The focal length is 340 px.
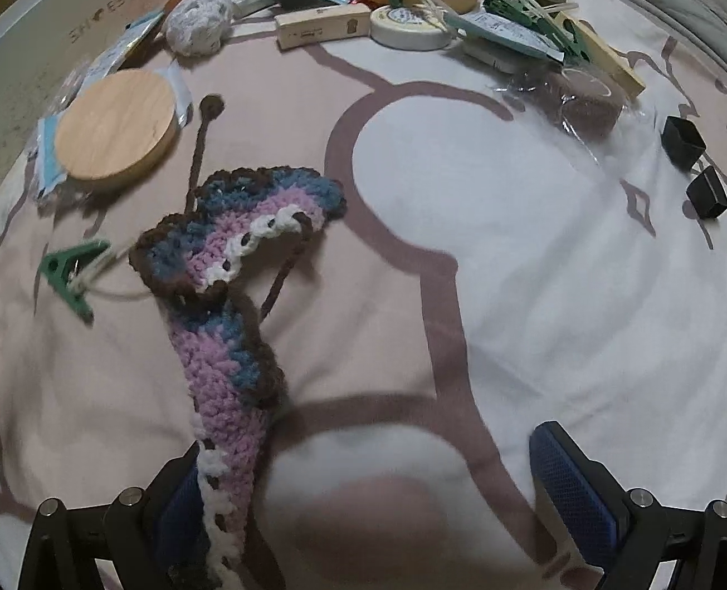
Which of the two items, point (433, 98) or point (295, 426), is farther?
point (433, 98)

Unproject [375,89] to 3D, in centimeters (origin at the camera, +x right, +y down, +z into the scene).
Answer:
(0.4, -10.2, 15.1)

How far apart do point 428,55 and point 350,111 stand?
70mm

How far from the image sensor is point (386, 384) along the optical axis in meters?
0.11

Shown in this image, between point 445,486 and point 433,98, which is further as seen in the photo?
point 433,98

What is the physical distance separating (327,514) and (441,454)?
0.04 meters

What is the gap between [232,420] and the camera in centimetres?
8.9

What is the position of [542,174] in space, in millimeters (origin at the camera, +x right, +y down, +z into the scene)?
(84, -59, 141)

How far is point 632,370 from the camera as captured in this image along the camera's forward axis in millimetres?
115

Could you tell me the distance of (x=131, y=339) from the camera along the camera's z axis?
112 mm

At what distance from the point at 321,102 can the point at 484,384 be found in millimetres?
143

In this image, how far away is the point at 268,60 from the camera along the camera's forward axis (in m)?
0.16

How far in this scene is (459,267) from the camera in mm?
125

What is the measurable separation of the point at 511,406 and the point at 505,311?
0.04m

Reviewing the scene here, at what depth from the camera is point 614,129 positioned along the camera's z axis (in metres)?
0.16

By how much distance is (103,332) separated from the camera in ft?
0.37

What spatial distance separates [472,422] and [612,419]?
0.215ft

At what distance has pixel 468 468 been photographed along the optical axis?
4.10 inches

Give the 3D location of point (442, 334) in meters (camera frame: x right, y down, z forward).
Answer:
(0.027, 0.014, 0.118)

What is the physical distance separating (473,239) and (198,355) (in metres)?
0.11

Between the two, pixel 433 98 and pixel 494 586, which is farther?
pixel 433 98
